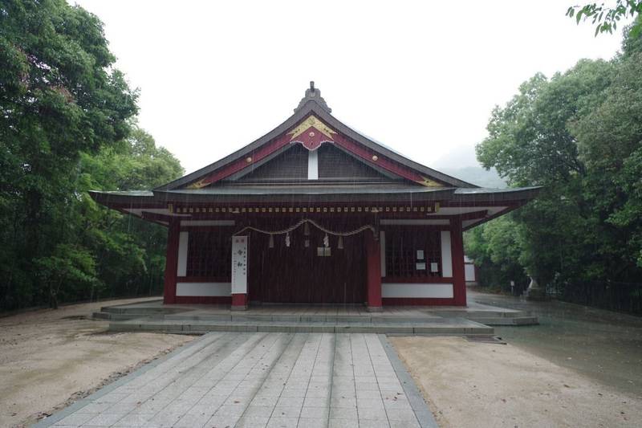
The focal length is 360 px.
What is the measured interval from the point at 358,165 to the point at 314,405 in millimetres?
8746

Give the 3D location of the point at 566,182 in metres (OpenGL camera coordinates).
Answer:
(11.70, 1.49, -17.02)

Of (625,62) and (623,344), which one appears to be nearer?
(623,344)

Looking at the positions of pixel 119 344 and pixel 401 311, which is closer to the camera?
pixel 119 344

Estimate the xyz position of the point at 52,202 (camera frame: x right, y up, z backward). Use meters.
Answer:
(-9.36, 0.39, -12.47)

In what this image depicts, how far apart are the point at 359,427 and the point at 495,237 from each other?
23824 mm

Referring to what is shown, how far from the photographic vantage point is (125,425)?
355 centimetres

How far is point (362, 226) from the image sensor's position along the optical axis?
10.2 meters

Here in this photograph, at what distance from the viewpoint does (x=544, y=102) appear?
1647 centimetres

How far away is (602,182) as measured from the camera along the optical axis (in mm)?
13883

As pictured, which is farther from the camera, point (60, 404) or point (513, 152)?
point (513, 152)

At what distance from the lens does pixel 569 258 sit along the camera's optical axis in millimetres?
16766

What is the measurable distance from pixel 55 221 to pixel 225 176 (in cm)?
730

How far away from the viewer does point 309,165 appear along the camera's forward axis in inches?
464

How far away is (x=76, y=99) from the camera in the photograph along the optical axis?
36.5ft

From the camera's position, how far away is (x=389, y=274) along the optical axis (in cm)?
1162

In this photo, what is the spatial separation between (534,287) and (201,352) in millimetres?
20641

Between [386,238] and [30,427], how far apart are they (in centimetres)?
972

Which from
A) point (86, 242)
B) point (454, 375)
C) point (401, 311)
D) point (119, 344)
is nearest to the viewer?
point (454, 375)

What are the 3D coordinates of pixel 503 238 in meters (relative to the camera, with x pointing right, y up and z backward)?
(12.20, -1.66, -23.91)

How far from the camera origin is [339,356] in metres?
6.29

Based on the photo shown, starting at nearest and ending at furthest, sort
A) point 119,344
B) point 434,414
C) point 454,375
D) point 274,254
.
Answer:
point 434,414 < point 454,375 < point 119,344 < point 274,254

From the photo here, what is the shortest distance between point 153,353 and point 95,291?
590 inches
